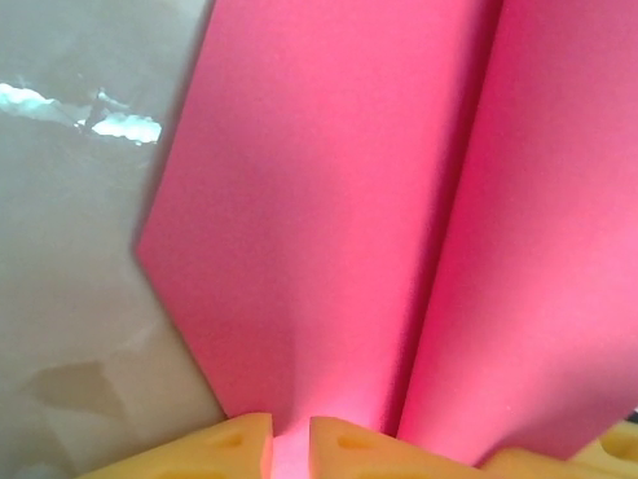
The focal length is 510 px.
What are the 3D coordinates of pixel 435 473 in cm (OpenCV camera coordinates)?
(1.6, 3.2, 6.9)

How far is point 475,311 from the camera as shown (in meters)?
0.096

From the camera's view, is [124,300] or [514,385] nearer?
[124,300]

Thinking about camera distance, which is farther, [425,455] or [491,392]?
[491,392]

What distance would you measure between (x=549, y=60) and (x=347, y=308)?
5.2cm

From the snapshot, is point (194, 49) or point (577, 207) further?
point (577, 207)

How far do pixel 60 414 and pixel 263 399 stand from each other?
33 millimetres

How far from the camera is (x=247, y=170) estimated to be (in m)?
0.071

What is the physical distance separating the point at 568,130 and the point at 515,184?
11 millimetres

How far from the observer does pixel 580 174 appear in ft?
0.275

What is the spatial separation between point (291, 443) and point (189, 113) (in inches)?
2.52

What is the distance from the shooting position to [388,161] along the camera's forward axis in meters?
0.086

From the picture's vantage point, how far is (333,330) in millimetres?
91

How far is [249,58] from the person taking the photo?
0.218 feet

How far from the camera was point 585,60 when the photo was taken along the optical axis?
0.080m

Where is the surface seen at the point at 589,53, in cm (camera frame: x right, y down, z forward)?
(4.1, -2.8, 8.0)

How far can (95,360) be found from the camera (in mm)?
68

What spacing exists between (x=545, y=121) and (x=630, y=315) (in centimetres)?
3.5

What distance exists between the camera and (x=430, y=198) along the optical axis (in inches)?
3.73

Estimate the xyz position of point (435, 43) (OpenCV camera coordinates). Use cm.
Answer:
(1.9, -3.1, 8.3)

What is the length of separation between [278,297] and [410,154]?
3.3 cm
